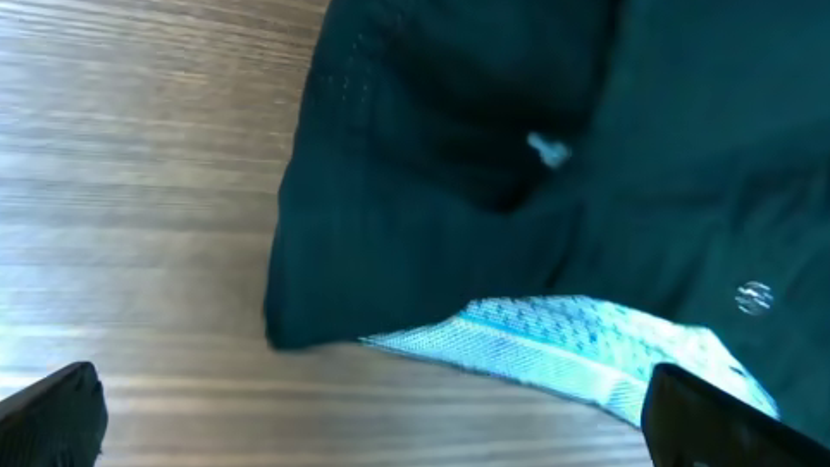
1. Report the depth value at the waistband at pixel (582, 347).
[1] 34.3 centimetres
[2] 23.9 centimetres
[2] 23.9 centimetres
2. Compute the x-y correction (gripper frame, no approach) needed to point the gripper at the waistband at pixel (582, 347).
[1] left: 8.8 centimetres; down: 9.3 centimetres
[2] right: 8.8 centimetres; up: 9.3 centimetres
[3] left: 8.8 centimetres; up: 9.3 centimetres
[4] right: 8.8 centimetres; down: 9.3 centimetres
[4] right: 8.8 centimetres; down: 9.3 centimetres
